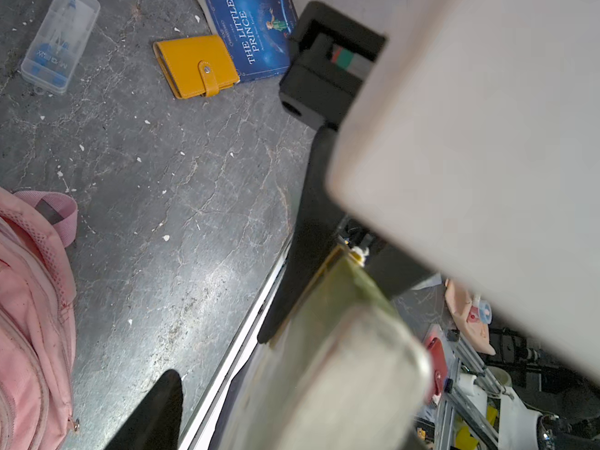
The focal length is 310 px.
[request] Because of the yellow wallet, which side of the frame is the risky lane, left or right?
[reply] Left
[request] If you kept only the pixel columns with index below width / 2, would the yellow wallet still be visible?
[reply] Yes
